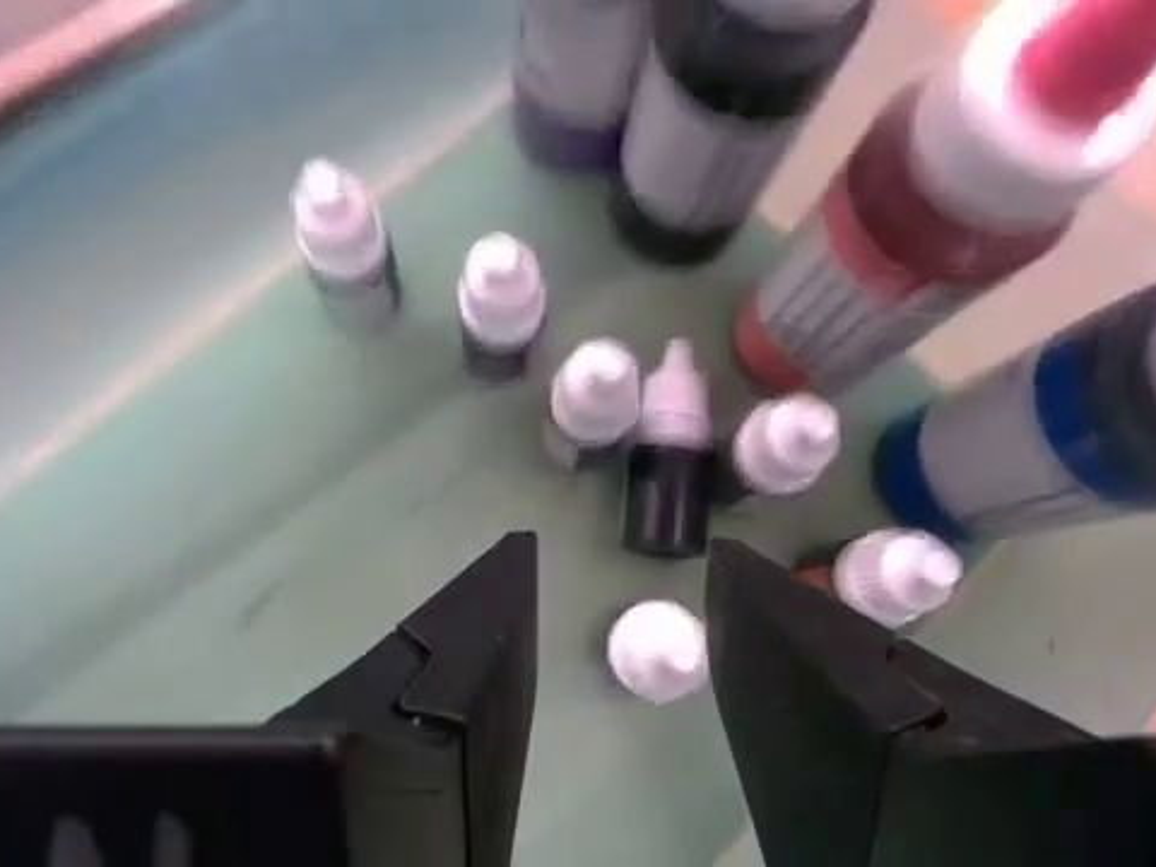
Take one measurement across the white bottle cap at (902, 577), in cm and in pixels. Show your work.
True span ≈ 1.9 cm
Edge pixels: (852, 544), (940, 603)
Span in the image = √((940 − 852)² + (603 − 544)²) = 106 px
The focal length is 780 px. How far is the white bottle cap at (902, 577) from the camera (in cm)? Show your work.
Distance from the camera = focal length × true span / span in the image = 780 × 1.9 / 106 = 14.0 cm
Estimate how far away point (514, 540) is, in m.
0.104
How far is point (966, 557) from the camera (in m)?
0.188
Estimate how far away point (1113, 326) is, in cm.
11.6
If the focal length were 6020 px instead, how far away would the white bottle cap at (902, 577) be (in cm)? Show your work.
Distance from the camera = focal length × true span / span in the image = 6020 × 1.9 / 106 = 107.9 cm
